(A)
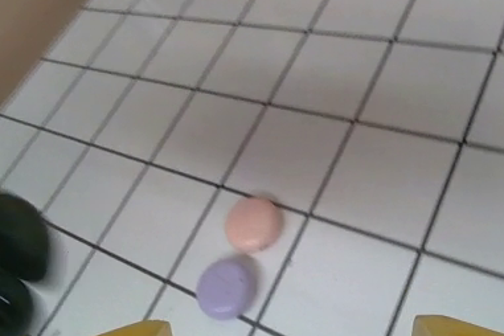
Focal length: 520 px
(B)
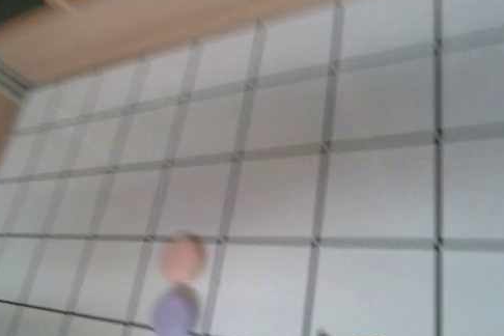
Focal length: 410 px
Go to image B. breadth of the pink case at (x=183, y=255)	5 cm
